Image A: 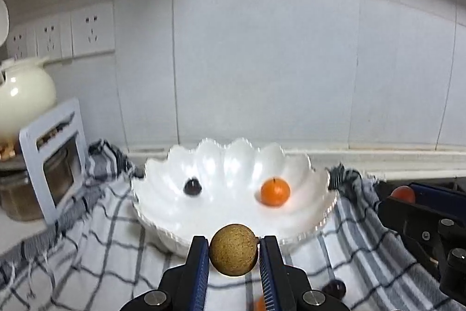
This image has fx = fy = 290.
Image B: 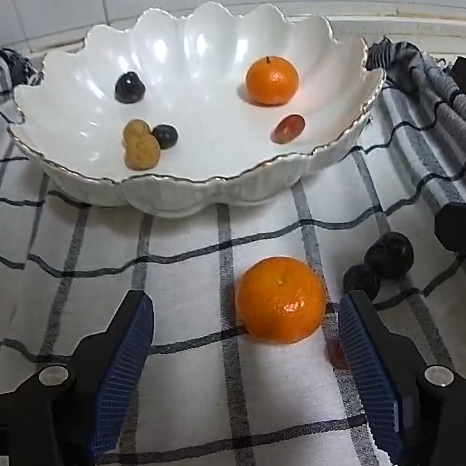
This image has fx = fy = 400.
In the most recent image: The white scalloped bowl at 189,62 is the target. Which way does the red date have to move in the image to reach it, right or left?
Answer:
left
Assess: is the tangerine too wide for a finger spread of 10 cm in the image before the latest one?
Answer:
No.
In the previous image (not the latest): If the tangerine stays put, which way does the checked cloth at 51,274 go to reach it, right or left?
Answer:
right
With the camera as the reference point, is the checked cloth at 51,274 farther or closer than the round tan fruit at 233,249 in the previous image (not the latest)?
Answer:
farther
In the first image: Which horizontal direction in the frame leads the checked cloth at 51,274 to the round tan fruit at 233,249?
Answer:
right
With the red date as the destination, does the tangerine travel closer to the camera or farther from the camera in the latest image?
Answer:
farther
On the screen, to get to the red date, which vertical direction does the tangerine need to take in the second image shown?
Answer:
up
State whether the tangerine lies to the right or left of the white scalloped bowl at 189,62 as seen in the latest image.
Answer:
right
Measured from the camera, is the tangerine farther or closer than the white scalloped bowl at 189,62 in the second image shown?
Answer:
closer
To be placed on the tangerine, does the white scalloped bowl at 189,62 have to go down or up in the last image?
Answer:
down
